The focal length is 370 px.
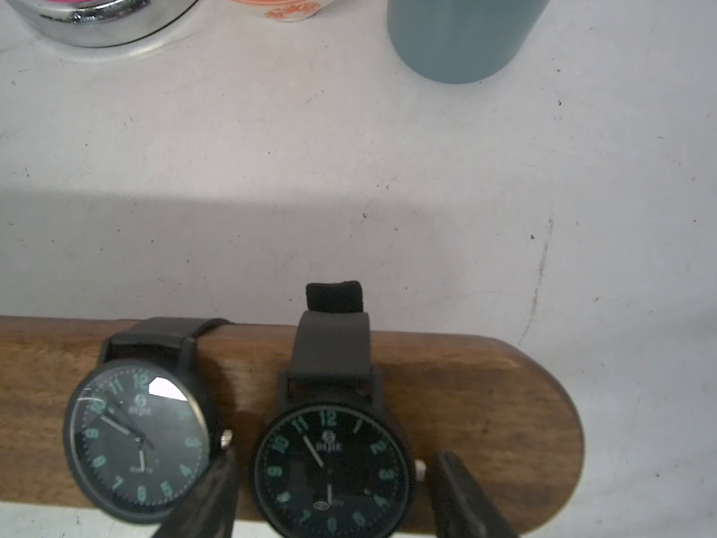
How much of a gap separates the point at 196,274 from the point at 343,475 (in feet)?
0.45

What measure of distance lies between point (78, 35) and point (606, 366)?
32.5 centimetres

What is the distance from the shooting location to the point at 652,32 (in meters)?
0.21

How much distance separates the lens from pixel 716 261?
0.20 meters

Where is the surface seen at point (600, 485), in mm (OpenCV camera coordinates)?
(109, 92, 178)

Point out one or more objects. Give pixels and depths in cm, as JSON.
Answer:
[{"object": "outer watch", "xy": [333, 477], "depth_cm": 9.0}]

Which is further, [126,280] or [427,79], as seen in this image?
[427,79]

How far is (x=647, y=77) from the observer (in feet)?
0.69

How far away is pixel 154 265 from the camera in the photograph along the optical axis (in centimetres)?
18.9

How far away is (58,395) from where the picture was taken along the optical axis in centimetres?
9.9

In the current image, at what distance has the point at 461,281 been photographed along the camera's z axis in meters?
0.19

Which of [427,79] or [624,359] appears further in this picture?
[427,79]

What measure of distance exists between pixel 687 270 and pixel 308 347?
19.9 centimetres

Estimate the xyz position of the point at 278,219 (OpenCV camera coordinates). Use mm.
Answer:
(-44, -25, 194)

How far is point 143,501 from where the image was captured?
0.09m

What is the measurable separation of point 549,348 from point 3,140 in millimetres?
316

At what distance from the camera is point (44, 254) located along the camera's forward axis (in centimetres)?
18.8
